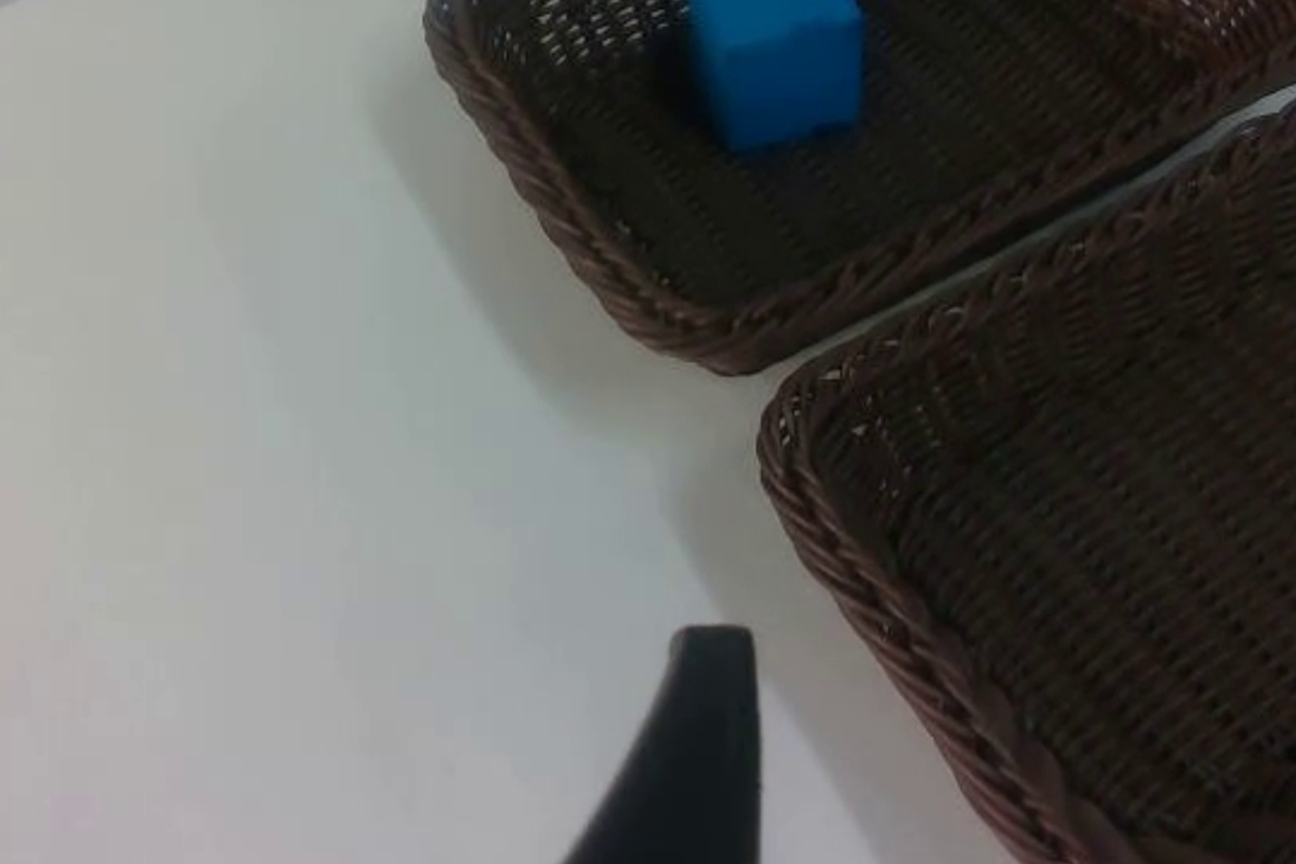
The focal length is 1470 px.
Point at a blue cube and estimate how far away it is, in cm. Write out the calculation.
Position in the image: (776, 42)
Edge pixels: (695, 62), (863, 23)
Apparent size = √((863 − 695)² + (62 − 23)²) = 172 px
True size ≈ 6.1 cm
Distance = focal length × true size / apparent size = 1470 × 6.1 / 172 = 52.1 cm
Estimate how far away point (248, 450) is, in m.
0.497
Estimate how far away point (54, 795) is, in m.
0.433
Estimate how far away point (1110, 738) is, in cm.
42.5
